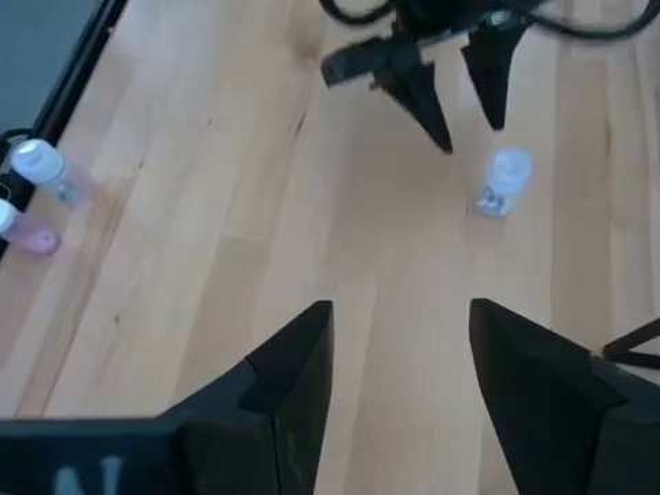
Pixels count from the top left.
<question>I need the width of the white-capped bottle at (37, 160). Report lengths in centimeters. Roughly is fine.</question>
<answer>3cm</answer>
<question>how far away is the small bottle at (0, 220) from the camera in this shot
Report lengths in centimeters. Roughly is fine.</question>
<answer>33cm</answer>
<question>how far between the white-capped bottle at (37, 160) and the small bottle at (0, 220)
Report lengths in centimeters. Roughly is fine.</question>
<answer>6cm</answer>
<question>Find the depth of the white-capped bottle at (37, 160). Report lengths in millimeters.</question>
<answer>352mm</answer>
